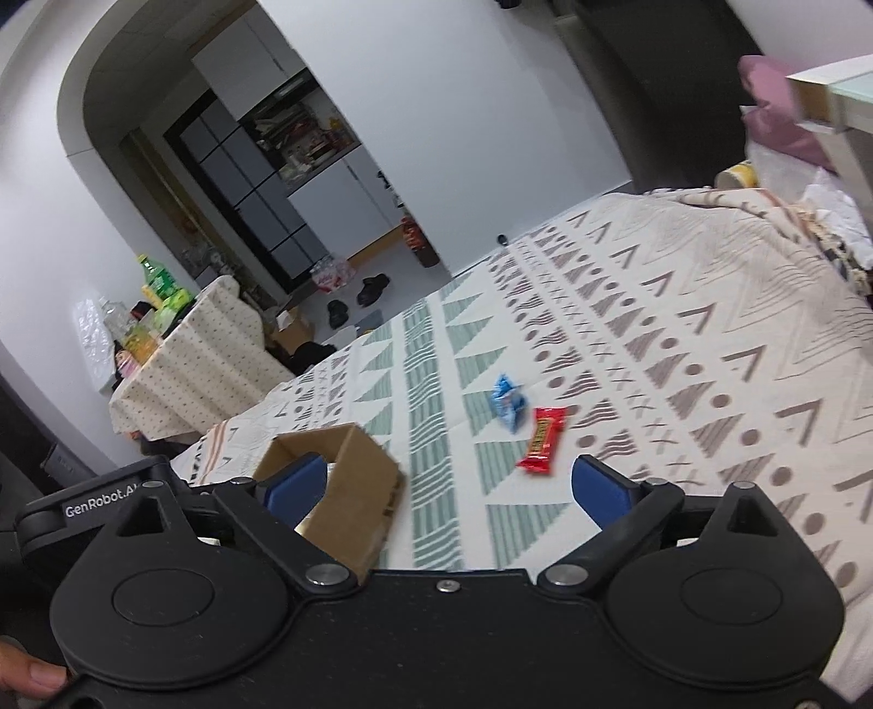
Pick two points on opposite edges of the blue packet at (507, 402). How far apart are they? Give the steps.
True size: about 3.5 cm
Edges: (495, 413), (521, 392)
Size in pixels = sqrt((521 - 495)^2 + (413 - 392)^2) = 33 px
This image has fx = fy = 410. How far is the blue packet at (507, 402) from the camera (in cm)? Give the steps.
Distance from the camera = focal length * true size / size in pixels = 410 * 3.5 / 33 = 43.5 cm
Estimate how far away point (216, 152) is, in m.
2.672
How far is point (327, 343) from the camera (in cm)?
209.2
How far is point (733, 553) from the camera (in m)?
0.052
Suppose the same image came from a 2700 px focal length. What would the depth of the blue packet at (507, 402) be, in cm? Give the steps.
Distance from the camera = focal length * true size / size in pixels = 2700 * 3.5 / 33 = 286.4 cm
